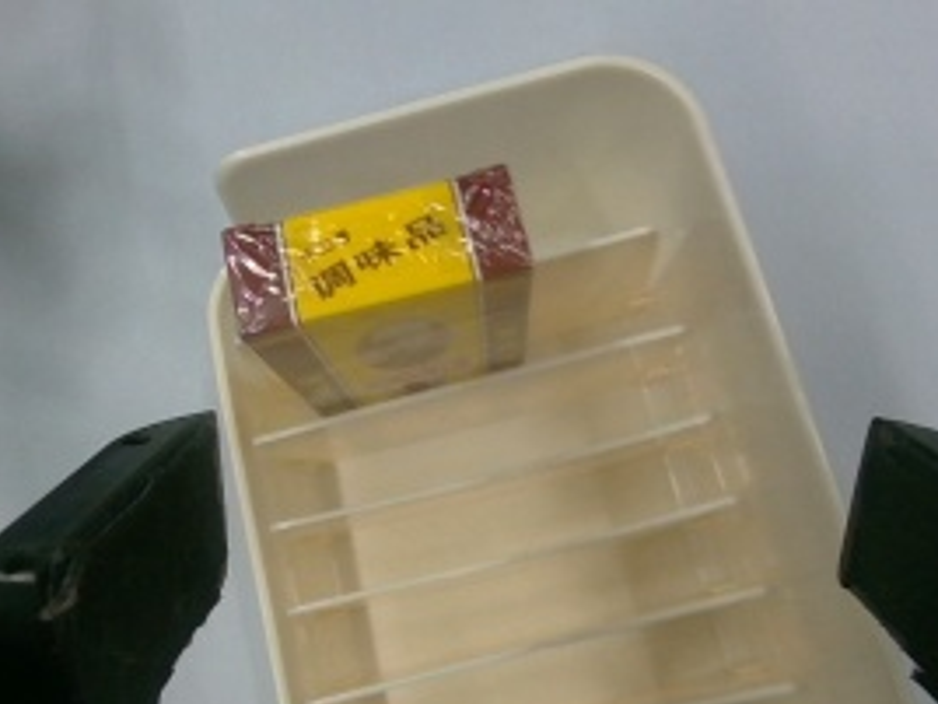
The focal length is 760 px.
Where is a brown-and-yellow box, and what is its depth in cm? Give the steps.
Location: (379, 285)
Edges: (238, 330), (531, 262)
Apparent span = sqrt((531 - 238)^2 + (330 - 262)^2) = 301 px
Physical span: about 5.8 cm
Distance from the camera = focal length * physical span / apparent span = 760 * 5.8 / 301 = 14.6 cm
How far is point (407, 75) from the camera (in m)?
0.30
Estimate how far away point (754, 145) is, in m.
0.29
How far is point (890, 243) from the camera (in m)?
0.28
